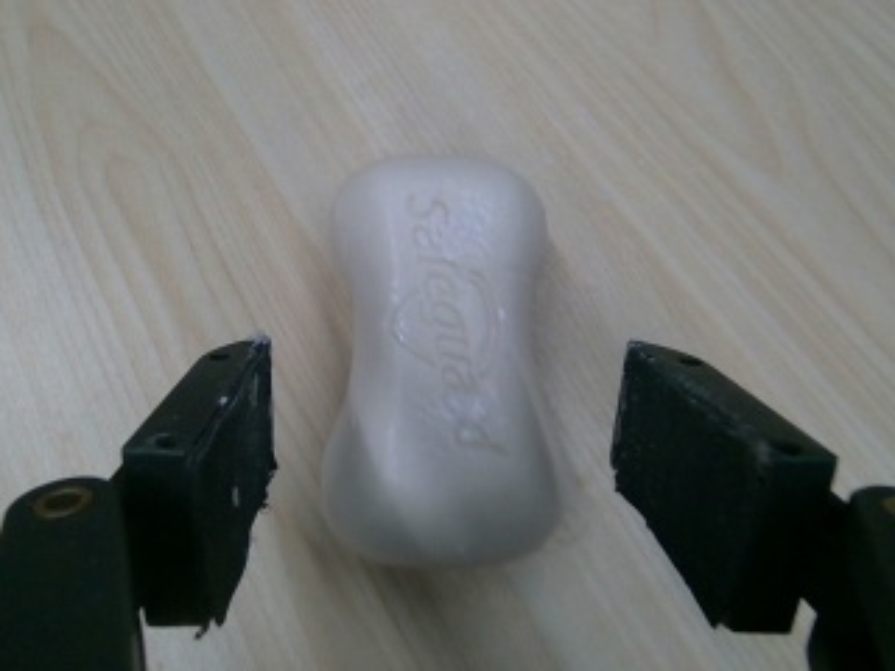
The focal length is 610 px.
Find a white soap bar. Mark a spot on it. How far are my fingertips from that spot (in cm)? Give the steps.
Where the fingertips would meet: at (433, 370), depth ≈ 11.2 cm
White soap bar: at (440, 496), depth ≈ 11.8 cm
Ahead = object depth - fingertip depth = 11.8 - 11.2 = 0.6 cm
Right of the fingertips ≈ 0.2 cm
Down from the fingertips ≈ 2.5 cm
Total distance = √(ahead² + right² + down²) = √(0.6² + 0.2² + 2.5²) = 2.6 cm
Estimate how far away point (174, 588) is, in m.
0.070
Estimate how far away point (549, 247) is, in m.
0.166
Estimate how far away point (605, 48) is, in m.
0.186
